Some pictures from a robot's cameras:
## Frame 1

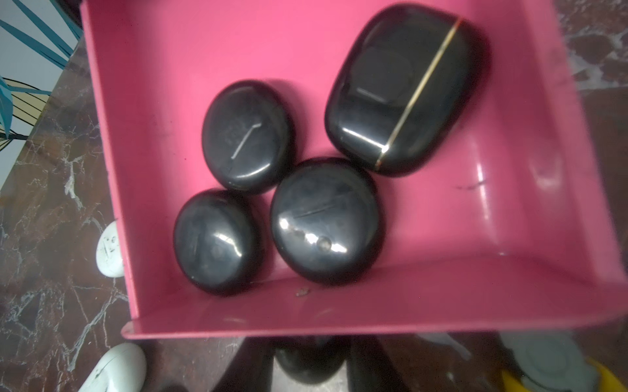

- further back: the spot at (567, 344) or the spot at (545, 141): spot at (567, 344)
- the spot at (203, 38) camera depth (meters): 0.125
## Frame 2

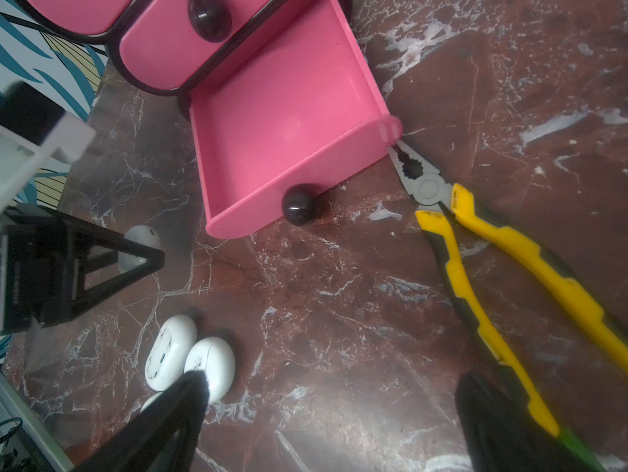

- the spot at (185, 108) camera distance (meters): 0.280
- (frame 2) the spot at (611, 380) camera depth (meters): 0.121
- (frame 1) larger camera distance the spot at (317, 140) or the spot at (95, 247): spot at (95, 247)
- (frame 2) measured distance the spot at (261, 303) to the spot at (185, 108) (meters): 0.202
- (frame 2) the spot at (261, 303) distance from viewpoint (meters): 0.240
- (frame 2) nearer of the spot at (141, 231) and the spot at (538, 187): spot at (538, 187)
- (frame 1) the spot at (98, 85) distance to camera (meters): 0.112
